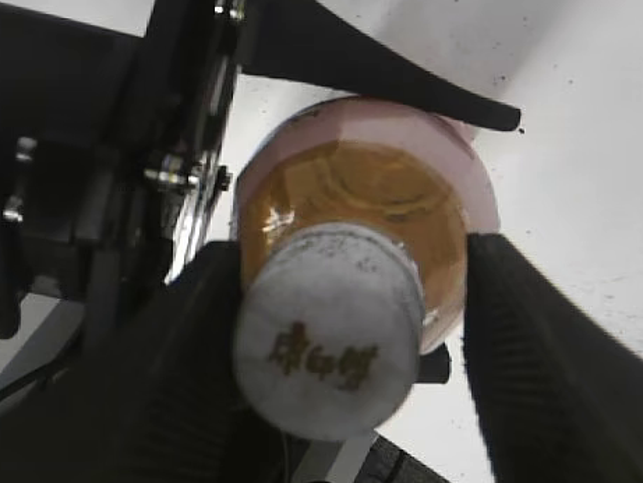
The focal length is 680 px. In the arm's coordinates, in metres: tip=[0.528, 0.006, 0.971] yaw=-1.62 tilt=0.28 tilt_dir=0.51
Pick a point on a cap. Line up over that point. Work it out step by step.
Cap: at (325, 348)
Where the gripper would land: (355, 289)
Gap right in the image: about -0.001 m
Gap up in the image: about 0.001 m
Image right, in the arm's axes = (cos(yaw), sin(yaw)) = (cos(-1.62), sin(-1.62)) = (-0.049, -0.999)
Image up, in the arm's axes = (-sin(yaw), cos(yaw)) = (0.999, -0.049)
Move = gap right * image right + gap up * image up = -0.001 * (-0.049, -0.999) + 0.001 * (0.999, -0.049) = (0.001, 0.001) m
New position = tip + move = (0.528, 0.006) + (0.001, 0.001) = (0.529, 0.007) m
Length of the move = sqrt(0.001^2 + 0.001^2) = 0.001 m
Lined up already (within 0.02 m)? 0.001 < 0.02, so yes
